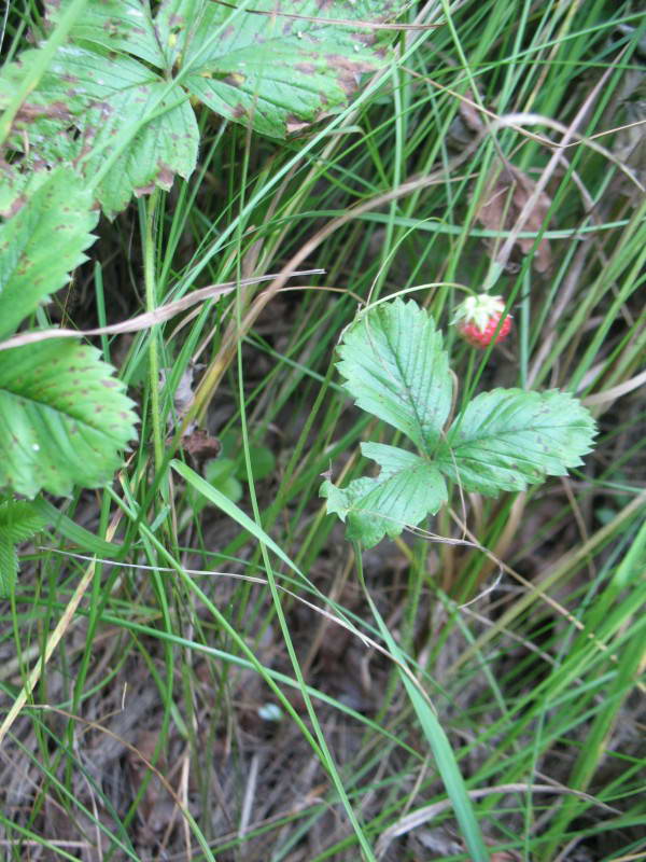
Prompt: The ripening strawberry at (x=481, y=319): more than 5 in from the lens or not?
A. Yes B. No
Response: A.

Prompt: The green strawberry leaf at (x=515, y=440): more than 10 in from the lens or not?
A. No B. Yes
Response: A.

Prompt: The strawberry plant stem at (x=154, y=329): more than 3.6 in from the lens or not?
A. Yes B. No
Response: A.

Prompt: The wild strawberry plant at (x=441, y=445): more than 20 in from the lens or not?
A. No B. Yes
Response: A.

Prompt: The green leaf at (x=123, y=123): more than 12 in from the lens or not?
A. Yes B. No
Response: B.

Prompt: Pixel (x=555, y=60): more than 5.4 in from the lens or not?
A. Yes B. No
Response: A.

